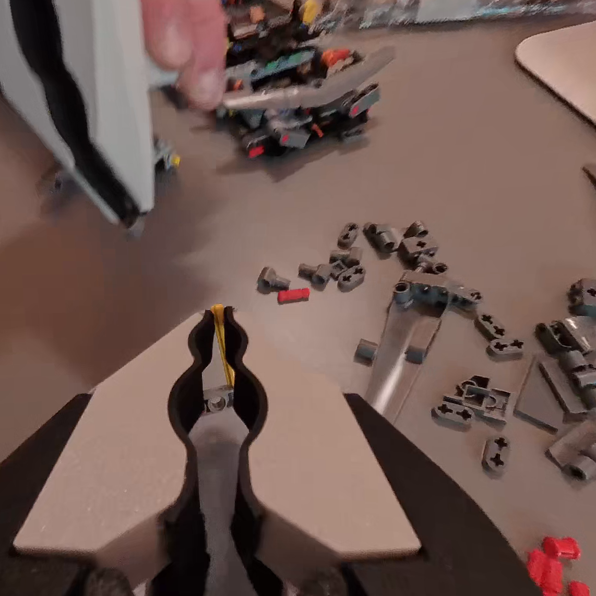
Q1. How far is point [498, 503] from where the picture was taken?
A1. about 16.6 cm

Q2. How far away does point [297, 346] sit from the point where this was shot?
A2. about 20.0 cm

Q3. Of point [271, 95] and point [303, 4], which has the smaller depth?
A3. point [271, 95]

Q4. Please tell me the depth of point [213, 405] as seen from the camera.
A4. about 17.7 cm

